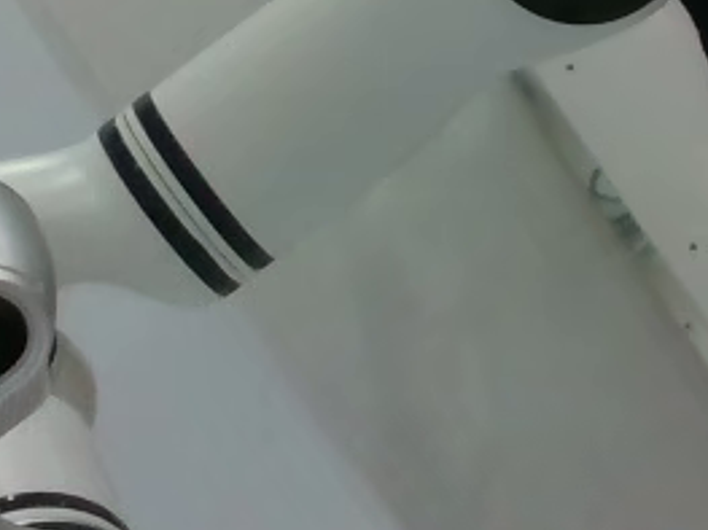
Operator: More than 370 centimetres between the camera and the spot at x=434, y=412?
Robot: no
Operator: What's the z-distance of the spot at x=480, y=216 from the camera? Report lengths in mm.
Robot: 1952
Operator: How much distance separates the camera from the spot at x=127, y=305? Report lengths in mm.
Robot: 782
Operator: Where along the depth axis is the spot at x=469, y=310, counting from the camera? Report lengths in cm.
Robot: 194.2
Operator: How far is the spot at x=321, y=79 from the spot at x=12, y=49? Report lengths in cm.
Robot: 33.7
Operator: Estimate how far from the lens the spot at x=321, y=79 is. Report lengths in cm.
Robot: 47.6
